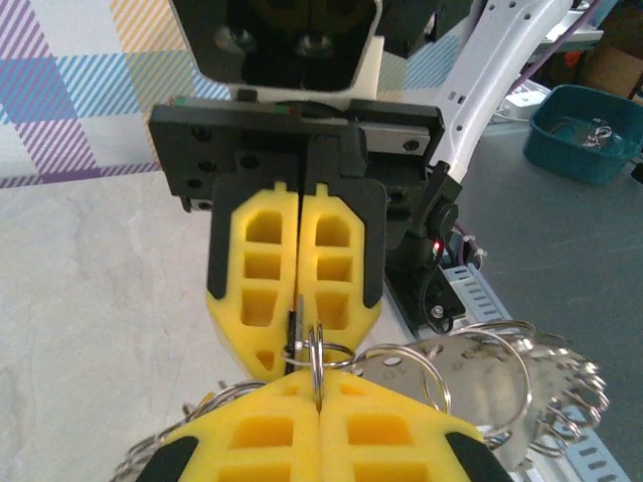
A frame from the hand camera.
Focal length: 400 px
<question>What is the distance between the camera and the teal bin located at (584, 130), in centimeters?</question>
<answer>Its depth is about 76.6 cm.</answer>
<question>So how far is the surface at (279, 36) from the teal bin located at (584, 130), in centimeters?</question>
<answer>About 86.3 cm, straight-line.</answer>
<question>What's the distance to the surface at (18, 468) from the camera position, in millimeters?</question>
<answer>Approximately 317 mm.</answer>
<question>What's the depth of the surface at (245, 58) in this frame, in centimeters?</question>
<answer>I'd estimate 10.5 cm.</answer>
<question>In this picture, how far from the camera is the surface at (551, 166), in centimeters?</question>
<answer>Around 64.3 cm.</answer>
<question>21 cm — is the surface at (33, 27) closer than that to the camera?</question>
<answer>no</answer>
